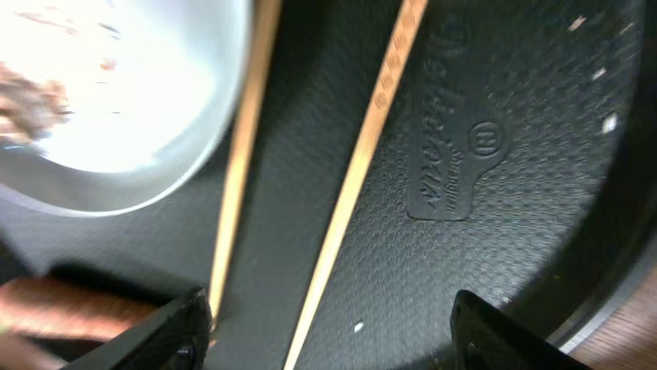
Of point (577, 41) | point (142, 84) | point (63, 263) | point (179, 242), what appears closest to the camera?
point (577, 41)

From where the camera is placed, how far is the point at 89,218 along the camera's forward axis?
186mm

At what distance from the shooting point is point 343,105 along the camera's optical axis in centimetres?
13.8

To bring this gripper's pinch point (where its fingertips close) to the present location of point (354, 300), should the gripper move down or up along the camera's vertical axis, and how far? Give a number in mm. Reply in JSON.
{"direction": "down", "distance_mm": 24}

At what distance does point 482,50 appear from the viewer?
121 millimetres

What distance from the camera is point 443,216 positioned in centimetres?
14.4

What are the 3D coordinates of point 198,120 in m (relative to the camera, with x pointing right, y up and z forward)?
(-0.057, 0.029, 0.150)

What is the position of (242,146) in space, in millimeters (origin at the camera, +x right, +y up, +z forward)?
(-38, 17, 152)

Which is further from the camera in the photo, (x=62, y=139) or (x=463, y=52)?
(x=62, y=139)

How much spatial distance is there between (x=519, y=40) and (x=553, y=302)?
0.113m

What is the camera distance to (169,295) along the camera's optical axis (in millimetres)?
192

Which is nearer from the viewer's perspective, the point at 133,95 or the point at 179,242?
the point at 133,95

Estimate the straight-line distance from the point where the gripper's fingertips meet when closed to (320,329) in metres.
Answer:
0.094

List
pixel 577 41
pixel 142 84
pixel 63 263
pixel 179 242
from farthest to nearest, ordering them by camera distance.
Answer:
pixel 63 263 → pixel 179 242 → pixel 142 84 → pixel 577 41

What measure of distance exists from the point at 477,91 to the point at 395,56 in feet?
0.112

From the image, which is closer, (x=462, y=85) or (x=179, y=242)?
(x=462, y=85)

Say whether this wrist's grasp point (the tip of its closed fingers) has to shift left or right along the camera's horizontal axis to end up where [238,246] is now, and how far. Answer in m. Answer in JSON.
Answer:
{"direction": "left", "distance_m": 0.044}

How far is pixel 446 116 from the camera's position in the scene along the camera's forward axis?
13.1 cm

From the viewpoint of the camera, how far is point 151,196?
0.155 metres

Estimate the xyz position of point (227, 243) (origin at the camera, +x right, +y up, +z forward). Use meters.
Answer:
(-0.050, -0.030, 0.171)

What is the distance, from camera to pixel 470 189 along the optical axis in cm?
13.8

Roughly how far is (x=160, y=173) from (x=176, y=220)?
2.8 cm

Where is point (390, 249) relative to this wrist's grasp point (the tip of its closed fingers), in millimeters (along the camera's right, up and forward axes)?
(30, 5, 60)

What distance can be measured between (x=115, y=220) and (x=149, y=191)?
0.044 m

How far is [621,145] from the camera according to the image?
0.122 metres

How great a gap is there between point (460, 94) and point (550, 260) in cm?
8.2
